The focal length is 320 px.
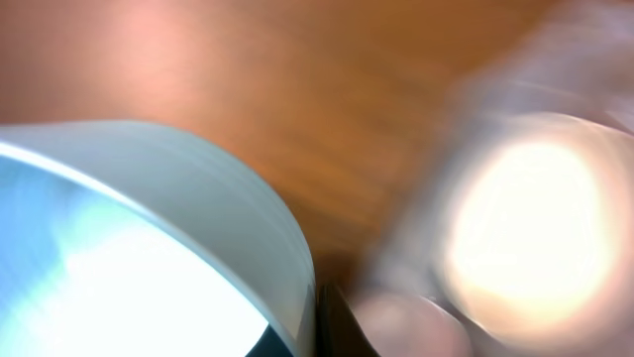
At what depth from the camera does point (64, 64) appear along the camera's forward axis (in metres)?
0.273

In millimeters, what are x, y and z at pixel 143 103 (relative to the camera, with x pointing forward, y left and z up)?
(285, 156, 68)

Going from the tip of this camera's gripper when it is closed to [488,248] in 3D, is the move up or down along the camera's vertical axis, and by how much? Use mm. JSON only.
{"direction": "down", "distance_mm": 39}

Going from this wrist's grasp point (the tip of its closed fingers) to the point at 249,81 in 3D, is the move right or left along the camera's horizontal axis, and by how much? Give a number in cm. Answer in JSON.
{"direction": "left", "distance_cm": 6.2}

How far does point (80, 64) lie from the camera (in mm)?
275

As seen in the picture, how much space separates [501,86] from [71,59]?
0.401m

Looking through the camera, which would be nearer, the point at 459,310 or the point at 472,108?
the point at 472,108

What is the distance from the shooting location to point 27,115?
0.274 m

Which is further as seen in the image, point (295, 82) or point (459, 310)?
point (459, 310)

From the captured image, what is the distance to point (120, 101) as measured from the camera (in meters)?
0.282

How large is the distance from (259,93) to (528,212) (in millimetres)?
301

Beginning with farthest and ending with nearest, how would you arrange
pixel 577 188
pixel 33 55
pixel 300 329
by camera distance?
pixel 577 188 → pixel 33 55 → pixel 300 329

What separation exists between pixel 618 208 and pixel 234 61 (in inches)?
16.57

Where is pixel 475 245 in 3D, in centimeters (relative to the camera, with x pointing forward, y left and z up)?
(33.9, -16.6, -7.0)

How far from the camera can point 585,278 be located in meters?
0.347

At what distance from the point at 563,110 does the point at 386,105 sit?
0.192 meters

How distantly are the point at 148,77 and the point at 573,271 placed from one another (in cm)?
47.1

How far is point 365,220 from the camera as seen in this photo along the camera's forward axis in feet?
1.062

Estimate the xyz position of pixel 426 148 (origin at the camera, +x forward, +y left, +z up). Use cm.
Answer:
(32.2, -10.9, 3.1)

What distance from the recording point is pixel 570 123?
336mm

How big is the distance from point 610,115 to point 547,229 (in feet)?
0.461

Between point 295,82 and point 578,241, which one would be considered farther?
point 578,241

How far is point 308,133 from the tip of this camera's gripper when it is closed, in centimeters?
22.5

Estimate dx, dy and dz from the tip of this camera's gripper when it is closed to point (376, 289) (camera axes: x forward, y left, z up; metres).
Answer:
(0.240, -0.062, -0.080)

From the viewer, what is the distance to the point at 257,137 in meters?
0.301

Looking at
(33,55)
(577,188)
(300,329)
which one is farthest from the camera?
(577,188)

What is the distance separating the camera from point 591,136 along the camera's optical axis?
0.331 metres
